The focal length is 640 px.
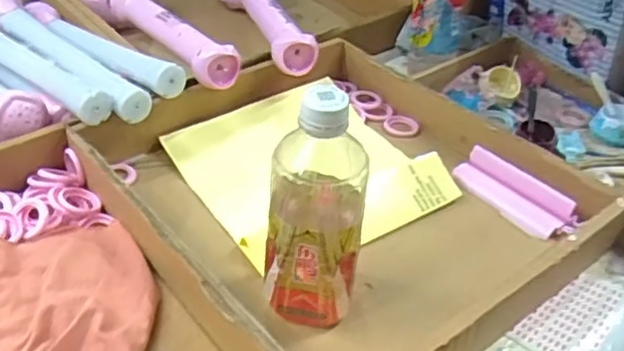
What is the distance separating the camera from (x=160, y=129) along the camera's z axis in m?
0.65

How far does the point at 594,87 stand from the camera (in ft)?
2.47

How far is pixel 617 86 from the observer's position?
74.1 cm

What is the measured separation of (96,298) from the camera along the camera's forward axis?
483 millimetres

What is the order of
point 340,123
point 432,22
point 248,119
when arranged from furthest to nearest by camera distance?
point 432,22
point 248,119
point 340,123

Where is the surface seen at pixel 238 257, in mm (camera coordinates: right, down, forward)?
(-62, 69, 541)

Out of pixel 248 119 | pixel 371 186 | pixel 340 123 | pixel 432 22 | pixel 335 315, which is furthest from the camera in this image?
pixel 432 22

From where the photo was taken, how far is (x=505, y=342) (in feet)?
1.63

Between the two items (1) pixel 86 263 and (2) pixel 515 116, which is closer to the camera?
(1) pixel 86 263

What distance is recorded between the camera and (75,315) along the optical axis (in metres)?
0.46

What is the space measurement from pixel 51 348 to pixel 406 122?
432 millimetres

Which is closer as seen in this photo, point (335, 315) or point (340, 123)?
point (340, 123)

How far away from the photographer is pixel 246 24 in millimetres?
859

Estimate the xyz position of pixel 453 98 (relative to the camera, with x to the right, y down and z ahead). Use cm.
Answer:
(15.9, -8.7, 72.9)

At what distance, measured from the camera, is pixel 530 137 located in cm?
67.8

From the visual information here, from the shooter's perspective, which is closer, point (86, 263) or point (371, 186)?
point (86, 263)

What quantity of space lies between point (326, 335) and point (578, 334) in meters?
0.20

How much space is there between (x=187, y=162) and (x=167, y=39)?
150 millimetres

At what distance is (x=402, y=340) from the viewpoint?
1.582ft

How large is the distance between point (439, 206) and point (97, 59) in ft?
1.22

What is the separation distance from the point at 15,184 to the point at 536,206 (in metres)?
0.48

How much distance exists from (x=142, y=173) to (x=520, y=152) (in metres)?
0.36

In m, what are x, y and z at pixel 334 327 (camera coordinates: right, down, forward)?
(0.017, 0.113, 0.486)
